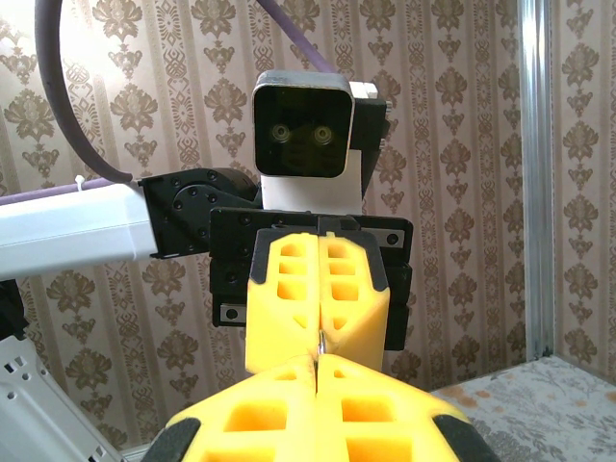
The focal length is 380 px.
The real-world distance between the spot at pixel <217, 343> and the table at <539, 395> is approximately 573 millimeters.
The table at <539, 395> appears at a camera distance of 651 millimeters.
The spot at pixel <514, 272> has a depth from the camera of 807 millimeters.
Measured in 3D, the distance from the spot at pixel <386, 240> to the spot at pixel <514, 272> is 738 millimeters.
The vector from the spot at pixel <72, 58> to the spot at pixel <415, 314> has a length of 734 millimeters.
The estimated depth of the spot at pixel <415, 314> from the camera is 757 millimeters.
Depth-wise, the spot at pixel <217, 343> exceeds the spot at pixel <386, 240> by 465 millimeters.
